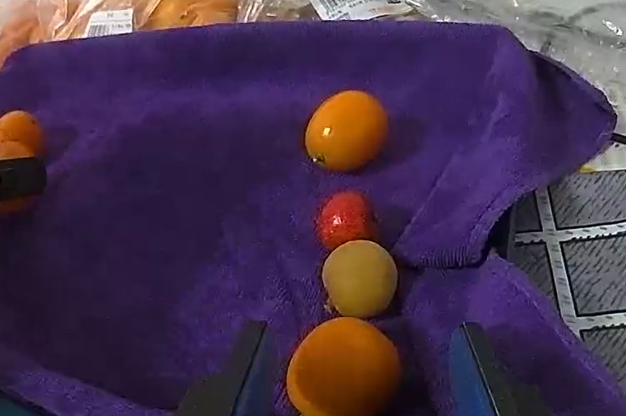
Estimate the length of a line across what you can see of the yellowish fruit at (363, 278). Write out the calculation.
True size: about 2.4 cm
Opposite edges: (324, 290), (397, 269)
Size in the image = sqrt((397 - 324)^2 + (290 - 269)^2) = 76 px
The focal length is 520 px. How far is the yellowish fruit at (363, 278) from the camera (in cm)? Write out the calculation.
Depth = focal length * true size / size in the image = 520 * 2.4 / 76 = 16.4 cm
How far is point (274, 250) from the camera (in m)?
0.193
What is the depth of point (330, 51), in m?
0.251
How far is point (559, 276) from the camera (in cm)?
17.5
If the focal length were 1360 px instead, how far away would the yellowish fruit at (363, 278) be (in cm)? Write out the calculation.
Depth = focal length * true size / size in the image = 1360 * 2.4 / 76 = 42.9 cm
